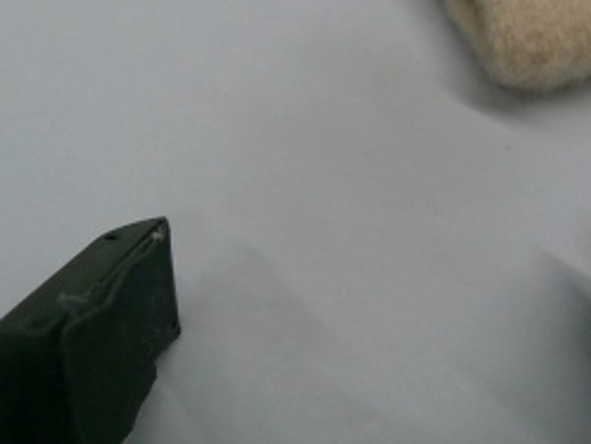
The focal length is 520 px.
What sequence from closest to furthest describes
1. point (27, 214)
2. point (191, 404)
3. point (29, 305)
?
point (29, 305)
point (191, 404)
point (27, 214)

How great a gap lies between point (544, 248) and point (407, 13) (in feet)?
0.249

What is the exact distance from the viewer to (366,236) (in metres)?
0.115

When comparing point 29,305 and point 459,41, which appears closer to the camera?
point 29,305

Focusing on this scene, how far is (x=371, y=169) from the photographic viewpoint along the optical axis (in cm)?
12.2

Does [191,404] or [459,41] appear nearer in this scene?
[191,404]

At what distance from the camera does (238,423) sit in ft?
0.332

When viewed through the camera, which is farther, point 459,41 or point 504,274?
point 459,41

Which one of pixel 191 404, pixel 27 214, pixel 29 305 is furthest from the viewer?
pixel 27 214

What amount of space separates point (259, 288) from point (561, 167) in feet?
0.246

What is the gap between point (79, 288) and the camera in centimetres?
7.2

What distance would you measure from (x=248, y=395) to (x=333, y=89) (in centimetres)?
7.7

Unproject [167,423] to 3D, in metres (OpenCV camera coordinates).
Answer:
(-0.025, 0.039, 0.103)

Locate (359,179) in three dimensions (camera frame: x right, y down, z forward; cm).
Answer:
(1.5, -1.0, 12.1)

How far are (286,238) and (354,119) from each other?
3.6cm

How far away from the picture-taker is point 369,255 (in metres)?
0.113

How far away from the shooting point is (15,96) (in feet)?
0.474

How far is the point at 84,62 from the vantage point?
14.7 cm

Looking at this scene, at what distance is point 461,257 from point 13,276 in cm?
10.0

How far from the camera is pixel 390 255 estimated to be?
0.112 metres

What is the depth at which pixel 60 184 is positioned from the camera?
0.131 metres

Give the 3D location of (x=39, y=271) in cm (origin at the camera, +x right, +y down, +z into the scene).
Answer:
(-5.7, 1.1, 12.1)

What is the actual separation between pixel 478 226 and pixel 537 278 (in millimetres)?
17
